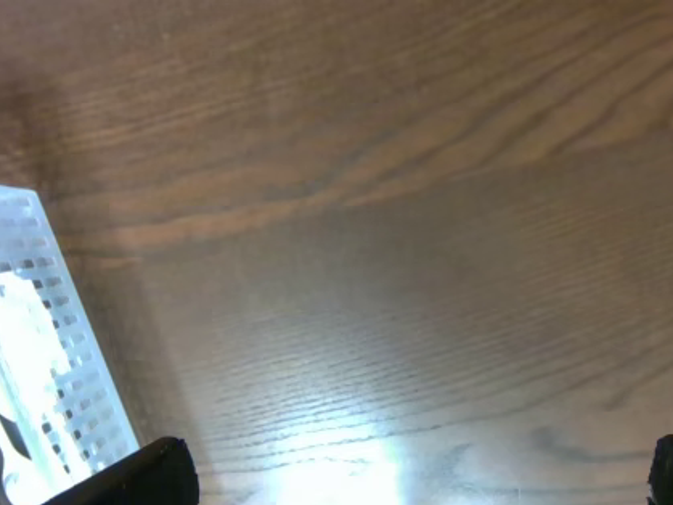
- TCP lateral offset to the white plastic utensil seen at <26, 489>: left by 11 inches
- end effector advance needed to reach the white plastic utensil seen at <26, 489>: 8 inches
